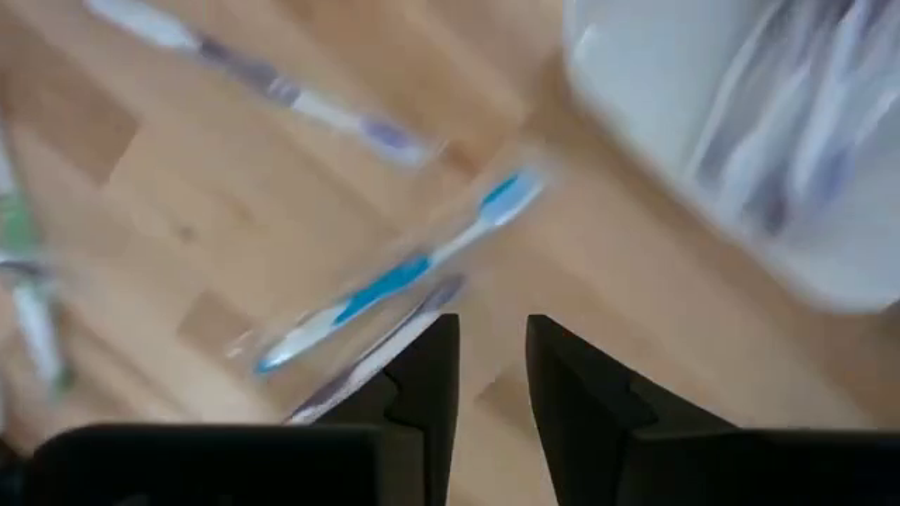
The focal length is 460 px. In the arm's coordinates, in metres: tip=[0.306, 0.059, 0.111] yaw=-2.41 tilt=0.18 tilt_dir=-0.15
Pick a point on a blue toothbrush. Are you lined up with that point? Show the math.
Blue toothbrush: pixel (516, 191)
Spot straight below the gripper: (499, 238)
Gap right in the picture ≈ 0.007 m
Gap up in the picture ≈ 0.023 m
Picture right, in the arm's axes = (cos(yaw), sin(yaw)) = (cos(-2.41), sin(-2.41)) = (-0.744, -0.668)
Picture up, in the arm's axes = (-sin(yaw), cos(yaw)) = (0.668, -0.744)
Move = gap right · picture right + gap up · picture up = 0.007 · (-0.744, -0.668) + 0.023 · (0.668, -0.744) = (0.010, -0.022) m
Goal = tip + move = (0.306, 0.059) + (0.010, -0.022) = (0.316, 0.037) m
Distance to move = √(0.010² + (-0.022)²) = 0.024 m
Lined up (within 0.02 m)? 0.024 ≥ 0.02, so no
